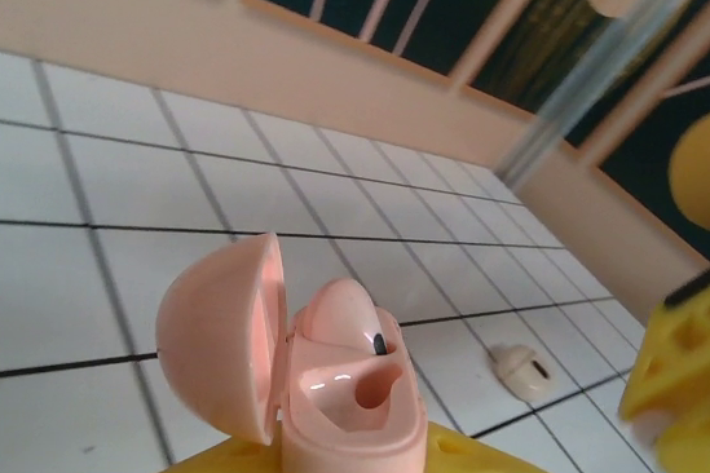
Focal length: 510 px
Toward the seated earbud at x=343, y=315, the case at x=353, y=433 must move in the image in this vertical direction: up.
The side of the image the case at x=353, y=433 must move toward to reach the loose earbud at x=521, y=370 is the right.
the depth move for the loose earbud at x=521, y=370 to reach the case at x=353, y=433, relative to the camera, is closer
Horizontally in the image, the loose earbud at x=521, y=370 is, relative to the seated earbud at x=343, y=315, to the right.
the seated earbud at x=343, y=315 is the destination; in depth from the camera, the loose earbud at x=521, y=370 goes closer
